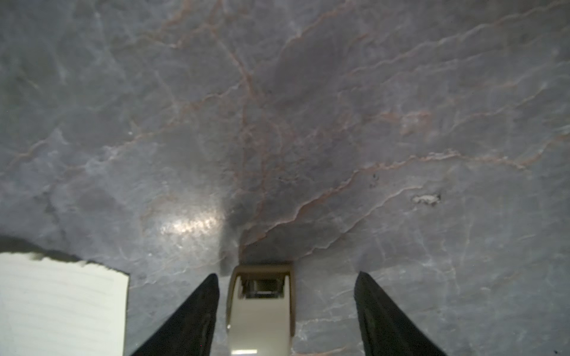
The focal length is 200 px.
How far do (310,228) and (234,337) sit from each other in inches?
1.90

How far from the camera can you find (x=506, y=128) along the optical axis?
7.8cm

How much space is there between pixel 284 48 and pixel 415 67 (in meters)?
0.05

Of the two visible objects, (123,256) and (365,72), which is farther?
(123,256)

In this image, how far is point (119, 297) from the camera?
10.5cm

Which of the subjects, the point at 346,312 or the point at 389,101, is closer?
the point at 389,101

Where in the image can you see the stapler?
(260,308)

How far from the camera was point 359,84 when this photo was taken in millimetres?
71

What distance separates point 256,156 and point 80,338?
150 mm

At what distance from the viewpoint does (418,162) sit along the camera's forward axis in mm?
82

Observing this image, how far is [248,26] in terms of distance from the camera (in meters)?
0.07

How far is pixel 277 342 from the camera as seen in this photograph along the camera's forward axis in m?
0.07

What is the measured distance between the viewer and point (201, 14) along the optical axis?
6.4 cm

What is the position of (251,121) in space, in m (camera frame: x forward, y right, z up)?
(0.075, -0.013, 0.018)

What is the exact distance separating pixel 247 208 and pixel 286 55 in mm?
58

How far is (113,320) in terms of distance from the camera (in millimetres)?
112

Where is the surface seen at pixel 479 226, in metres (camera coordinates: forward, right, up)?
(0.093, 0.091, -0.023)
